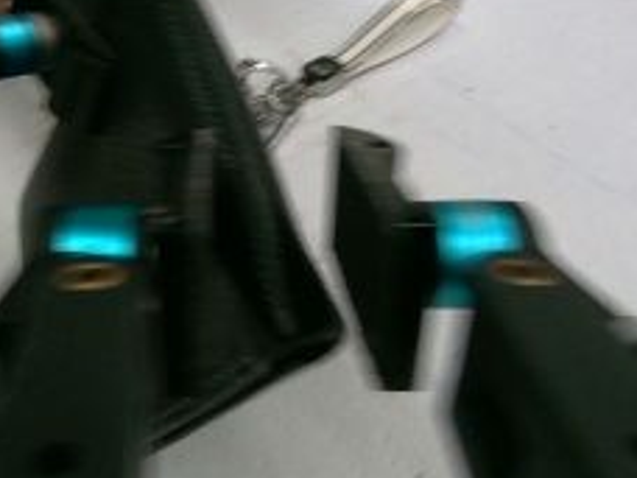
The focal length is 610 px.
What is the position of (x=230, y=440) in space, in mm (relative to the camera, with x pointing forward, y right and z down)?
(173, -25, 57)

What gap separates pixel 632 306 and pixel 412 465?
9.3 cm

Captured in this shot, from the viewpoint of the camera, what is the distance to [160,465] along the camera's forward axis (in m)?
0.17

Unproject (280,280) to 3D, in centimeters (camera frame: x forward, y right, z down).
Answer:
(10.1, -0.7, 0.7)

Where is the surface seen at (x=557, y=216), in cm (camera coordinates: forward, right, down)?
(23.4, 8.4, -0.8)

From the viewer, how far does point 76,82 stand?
0.14 metres

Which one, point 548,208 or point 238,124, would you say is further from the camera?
point 548,208

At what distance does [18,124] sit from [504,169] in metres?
0.20

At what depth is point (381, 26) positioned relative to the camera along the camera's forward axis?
0.918 feet

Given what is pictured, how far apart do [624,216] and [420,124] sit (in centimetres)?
8.1

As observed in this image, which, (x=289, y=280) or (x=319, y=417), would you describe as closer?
(x=289, y=280)

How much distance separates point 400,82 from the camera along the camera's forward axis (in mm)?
279

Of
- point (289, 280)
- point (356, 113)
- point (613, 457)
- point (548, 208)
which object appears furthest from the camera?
point (356, 113)

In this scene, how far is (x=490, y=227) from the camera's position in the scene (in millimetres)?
91

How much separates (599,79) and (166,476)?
0.804 feet

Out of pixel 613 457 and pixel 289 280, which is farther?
pixel 289 280

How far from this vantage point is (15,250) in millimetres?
208

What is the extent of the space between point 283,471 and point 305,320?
8.5 cm

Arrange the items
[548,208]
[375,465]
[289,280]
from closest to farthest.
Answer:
[289,280] → [375,465] → [548,208]

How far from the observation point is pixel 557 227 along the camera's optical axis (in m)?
0.23

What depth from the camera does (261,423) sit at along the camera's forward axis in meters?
0.18

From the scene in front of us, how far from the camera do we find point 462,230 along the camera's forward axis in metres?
0.09

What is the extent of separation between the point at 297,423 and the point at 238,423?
17 mm
